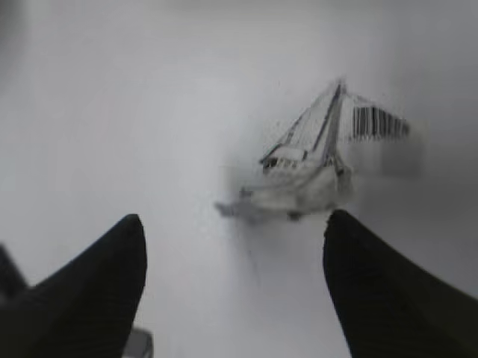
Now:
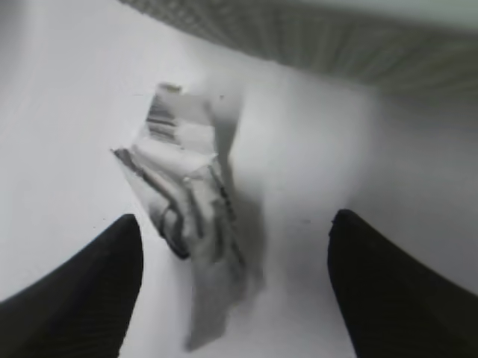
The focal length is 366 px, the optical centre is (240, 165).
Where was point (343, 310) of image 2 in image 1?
on the gripper
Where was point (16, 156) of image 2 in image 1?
[38, 99]
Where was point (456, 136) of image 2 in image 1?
out of view
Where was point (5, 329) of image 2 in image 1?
on the gripper
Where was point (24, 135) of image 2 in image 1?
[39, 80]
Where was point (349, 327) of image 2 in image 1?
on the gripper
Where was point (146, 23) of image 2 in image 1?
out of view
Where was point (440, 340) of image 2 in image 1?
on the gripper
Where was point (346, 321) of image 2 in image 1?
on the gripper
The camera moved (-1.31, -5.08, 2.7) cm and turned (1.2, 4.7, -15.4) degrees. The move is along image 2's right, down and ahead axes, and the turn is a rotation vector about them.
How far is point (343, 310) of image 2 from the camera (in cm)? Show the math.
Match in image 1: it moves with the camera, so can't triangulate
Depth ≈ 11.1 cm
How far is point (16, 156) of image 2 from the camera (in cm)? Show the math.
Match in image 1: (38, 99)
Lens distortion: small
With the camera's turn undone = (38, 99) rotated by (-1.2, -4.7, 15.4) degrees = (24, 46)
Shift in y = 46 − 156 = -110 px
Pixels from centre = 46 − 165 = -119 px
Depth = (focal length × move down − pixels from centre × move ahead) ÷ shift = (366 × (-5.08) − (-119) × 2.7) ÷ (-110) = (-1859.28 − (-321.3)) ÷ (-110) = -1537.98 ÷ (-110) = 14.0 cm
